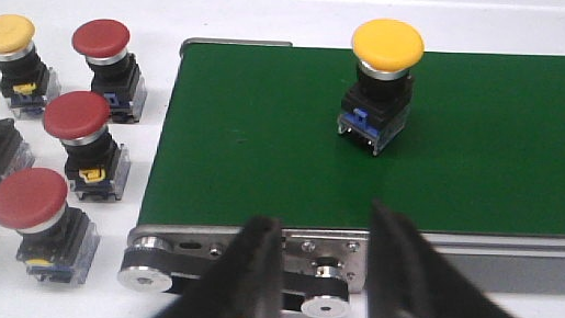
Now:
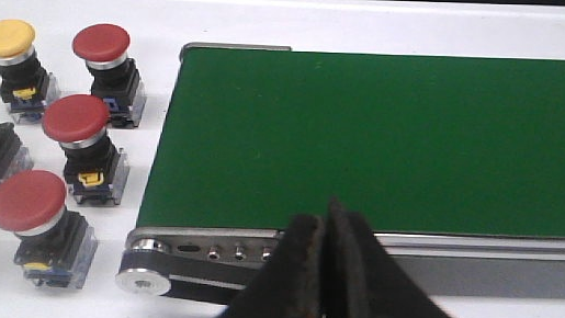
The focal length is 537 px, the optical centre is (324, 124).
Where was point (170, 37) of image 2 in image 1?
[170, 32]
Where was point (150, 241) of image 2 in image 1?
[152, 239]
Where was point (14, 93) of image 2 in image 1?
[15, 89]
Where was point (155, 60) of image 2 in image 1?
[155, 55]
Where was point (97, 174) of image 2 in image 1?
[98, 171]
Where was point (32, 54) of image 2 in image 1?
[32, 49]
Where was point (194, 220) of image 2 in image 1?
[196, 218]
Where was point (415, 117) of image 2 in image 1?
[416, 114]
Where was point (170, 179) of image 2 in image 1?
[171, 176]
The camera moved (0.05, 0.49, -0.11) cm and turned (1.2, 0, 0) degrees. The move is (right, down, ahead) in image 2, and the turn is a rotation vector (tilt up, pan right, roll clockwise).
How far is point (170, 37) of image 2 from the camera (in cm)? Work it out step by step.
Match in image 1: (170, 32)
Lens distortion: small
Corrected for the turn = (170, 32) rotated by (-1.2, 0, 0) degrees = (171, 44)
Shift in y = 44 - 37 = 7 px, too small to triangulate
Estimated depth ≈ 49.8 cm
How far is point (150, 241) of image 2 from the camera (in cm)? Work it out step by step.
Match in image 1: (152, 239)
Lens distortion: small
Corrected for the turn = (152, 239) rotated by (-1.2, 0, 0) degrees = (151, 251)
Shift in y = 251 - 241 = 10 px
Pixels from centre = 251 - 124 = 127 px
Depth = (focal length · move down - pixels from centre · move ahead) / shift = (537 · 0.49 - 127 · (-0.11)) / 10 = (263.13 - (-13.97)) / 10 = 277.1 / 10 = 27.7 cm
